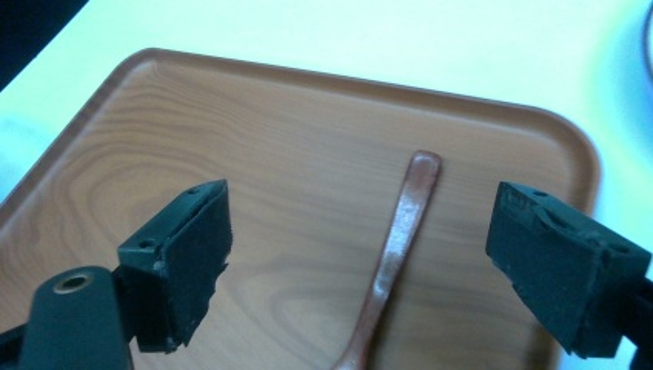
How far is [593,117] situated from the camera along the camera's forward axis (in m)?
0.17

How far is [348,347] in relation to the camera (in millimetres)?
154

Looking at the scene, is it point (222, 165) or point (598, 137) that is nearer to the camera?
point (598, 137)

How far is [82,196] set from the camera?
0.26 m

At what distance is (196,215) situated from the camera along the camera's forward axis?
7.6 centimetres

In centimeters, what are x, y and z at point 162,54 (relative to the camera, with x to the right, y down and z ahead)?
(-15.4, -12.2, 31.3)

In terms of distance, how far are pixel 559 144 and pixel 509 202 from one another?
10.7cm

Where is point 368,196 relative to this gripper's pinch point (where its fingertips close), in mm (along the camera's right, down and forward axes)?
(15, 0, 74)

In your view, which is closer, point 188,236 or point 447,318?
point 188,236

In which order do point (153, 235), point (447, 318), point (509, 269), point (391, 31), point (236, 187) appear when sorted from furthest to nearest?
point (391, 31) > point (236, 187) > point (447, 318) > point (509, 269) > point (153, 235)

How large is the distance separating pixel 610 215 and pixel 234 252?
0.621ft

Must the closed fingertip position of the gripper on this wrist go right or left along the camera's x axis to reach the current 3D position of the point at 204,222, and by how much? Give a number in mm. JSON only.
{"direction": "left", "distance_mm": 37}

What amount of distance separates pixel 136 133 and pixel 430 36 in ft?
0.80

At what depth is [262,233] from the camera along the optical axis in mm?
197

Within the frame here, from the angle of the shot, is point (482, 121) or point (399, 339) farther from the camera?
point (482, 121)

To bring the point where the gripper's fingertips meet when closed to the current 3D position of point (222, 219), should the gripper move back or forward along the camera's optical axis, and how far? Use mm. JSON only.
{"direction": "back", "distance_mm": 25}

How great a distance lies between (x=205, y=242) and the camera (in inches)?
3.12

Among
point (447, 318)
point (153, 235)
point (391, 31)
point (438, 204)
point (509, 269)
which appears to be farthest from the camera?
point (391, 31)

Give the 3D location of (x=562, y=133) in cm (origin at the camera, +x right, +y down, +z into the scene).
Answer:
(11.7, -2.5, 16.5)

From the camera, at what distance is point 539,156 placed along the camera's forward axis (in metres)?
0.17

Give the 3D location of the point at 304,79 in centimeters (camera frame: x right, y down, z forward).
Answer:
(-1.6, -7.5, 24.0)

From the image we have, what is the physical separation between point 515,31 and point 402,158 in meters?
0.11

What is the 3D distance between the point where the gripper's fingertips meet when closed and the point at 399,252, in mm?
67

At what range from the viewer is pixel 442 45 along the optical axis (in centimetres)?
22.4

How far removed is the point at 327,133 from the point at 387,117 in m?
0.04

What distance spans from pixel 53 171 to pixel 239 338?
0.789 ft

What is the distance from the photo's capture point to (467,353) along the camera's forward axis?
0.457 feet
